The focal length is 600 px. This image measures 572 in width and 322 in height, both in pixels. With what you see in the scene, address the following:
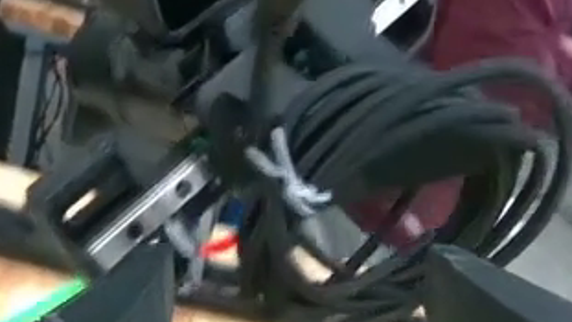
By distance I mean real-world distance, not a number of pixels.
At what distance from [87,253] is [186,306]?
467 millimetres

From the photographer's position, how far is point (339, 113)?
16.4cm

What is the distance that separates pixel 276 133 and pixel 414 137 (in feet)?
0.127

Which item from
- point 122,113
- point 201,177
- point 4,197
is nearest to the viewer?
point 201,177

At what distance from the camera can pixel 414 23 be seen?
9.92 inches

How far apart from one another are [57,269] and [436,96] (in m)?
0.533

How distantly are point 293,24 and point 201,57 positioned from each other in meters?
0.032

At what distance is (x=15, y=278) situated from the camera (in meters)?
0.569

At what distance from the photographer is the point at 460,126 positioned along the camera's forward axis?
0.151 m

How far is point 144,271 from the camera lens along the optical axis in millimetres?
91

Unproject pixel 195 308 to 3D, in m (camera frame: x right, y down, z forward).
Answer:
(-0.094, 0.153, 0.617)

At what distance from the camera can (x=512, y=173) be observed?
0.499 ft

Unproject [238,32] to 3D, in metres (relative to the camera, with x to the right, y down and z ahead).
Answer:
(-0.016, -0.043, 0.199)

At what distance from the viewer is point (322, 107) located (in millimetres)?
166

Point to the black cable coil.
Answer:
(414, 159)

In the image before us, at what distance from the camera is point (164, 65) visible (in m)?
0.202

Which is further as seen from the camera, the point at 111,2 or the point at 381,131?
the point at 111,2

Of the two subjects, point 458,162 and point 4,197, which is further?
point 4,197
